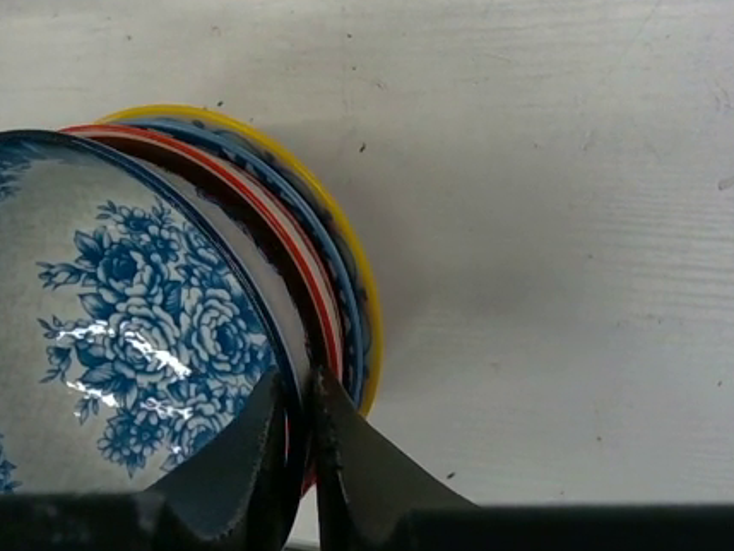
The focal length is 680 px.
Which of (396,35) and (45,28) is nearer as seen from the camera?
(396,35)

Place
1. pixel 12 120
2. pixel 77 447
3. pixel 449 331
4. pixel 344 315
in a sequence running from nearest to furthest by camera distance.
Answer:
1. pixel 344 315
2. pixel 77 447
3. pixel 449 331
4. pixel 12 120

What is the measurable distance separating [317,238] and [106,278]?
6.6 cm

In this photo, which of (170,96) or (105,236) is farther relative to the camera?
(170,96)

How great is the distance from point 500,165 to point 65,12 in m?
0.163

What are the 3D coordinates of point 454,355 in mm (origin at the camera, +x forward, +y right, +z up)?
(232, 29, -27)

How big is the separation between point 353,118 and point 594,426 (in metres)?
0.128

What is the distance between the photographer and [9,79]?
0.812 feet

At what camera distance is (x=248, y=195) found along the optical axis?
0.142 metres

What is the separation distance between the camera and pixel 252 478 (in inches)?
3.44

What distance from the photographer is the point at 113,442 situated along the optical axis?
188mm

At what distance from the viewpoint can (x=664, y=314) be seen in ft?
0.694

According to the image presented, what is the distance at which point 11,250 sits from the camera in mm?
168

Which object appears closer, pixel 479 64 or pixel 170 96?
pixel 479 64

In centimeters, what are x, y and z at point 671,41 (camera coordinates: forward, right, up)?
(19.1, 8.3, 6.4)

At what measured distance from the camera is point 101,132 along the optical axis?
0.479 ft

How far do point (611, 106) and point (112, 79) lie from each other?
16.7 centimetres

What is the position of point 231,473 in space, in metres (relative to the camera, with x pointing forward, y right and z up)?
(0.088, -0.018, -0.026)

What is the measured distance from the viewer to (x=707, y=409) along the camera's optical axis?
0.217 m

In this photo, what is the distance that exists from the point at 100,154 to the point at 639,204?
0.152 meters

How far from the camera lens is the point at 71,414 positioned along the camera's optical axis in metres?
0.186

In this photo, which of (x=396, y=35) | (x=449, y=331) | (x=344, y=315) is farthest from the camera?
(x=449, y=331)

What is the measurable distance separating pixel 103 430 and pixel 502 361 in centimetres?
12.9
